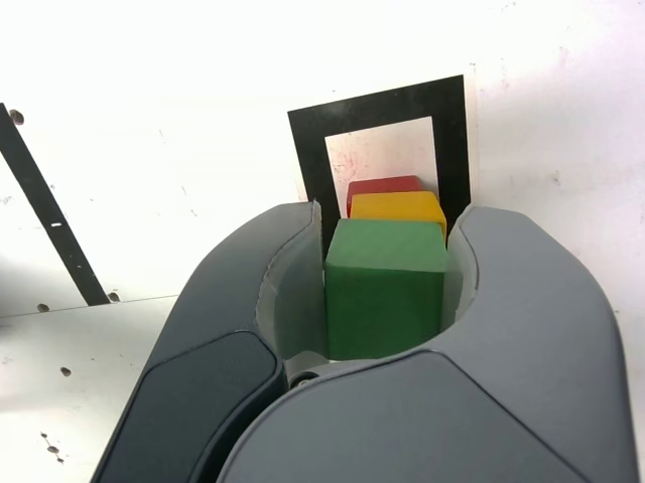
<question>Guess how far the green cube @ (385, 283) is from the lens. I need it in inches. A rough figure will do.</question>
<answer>I'd say 4 in.</answer>
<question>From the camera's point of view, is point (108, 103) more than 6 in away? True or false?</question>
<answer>True</answer>
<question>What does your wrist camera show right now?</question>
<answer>My grey gripper is around a stack of coloured blocks on a white surface with black markings.</answer>
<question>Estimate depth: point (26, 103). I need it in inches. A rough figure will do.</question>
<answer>It's 9 in away.</answer>
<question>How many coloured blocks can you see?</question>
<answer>Three blocks</answer>
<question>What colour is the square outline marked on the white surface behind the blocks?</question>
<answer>The square outline is black.</answer>
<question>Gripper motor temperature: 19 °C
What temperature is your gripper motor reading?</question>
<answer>19 °C</answer>
